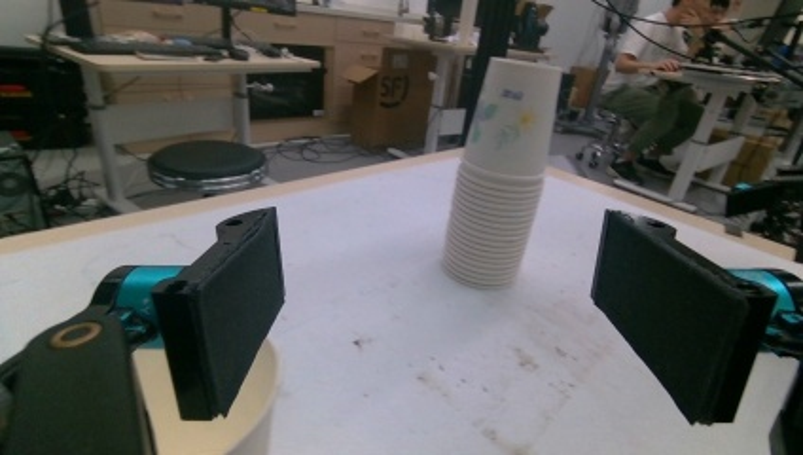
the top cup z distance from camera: 0.30 m
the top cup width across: 0.06 m
